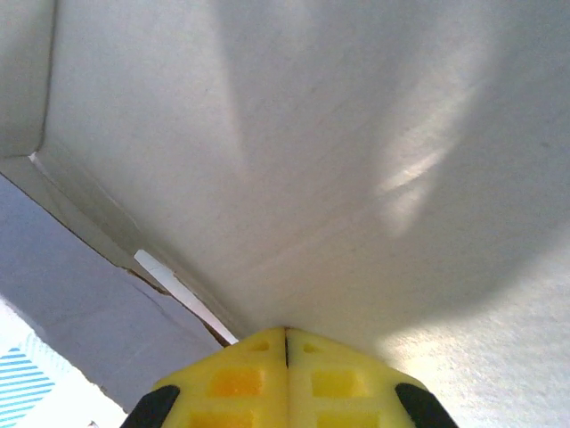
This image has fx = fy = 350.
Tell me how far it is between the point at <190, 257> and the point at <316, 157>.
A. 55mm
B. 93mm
A
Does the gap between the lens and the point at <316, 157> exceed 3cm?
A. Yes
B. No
A
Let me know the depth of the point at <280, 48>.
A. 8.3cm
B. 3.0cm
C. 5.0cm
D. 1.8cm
C
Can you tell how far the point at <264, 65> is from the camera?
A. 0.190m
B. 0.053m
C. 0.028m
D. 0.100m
B
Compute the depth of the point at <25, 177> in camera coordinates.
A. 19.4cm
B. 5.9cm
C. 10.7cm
C
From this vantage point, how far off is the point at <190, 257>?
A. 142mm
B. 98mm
B
